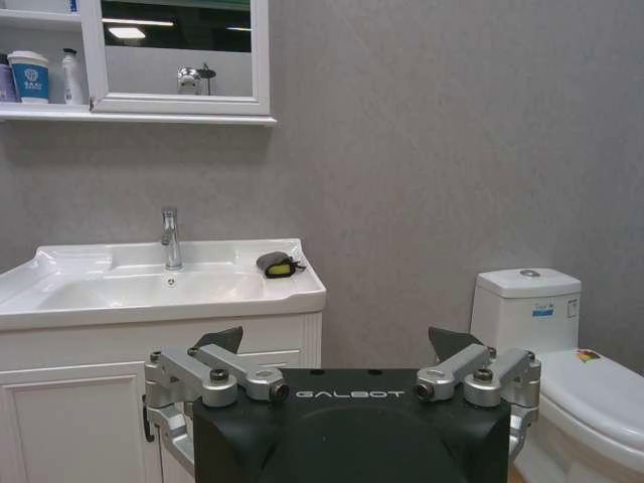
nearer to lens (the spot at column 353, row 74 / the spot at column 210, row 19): the spot at column 210, row 19
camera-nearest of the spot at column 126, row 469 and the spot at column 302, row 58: the spot at column 126, row 469
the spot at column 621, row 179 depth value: 1.53 m
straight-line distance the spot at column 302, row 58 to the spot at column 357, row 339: 0.99 m
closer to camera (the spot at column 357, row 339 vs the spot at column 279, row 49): the spot at column 279, row 49
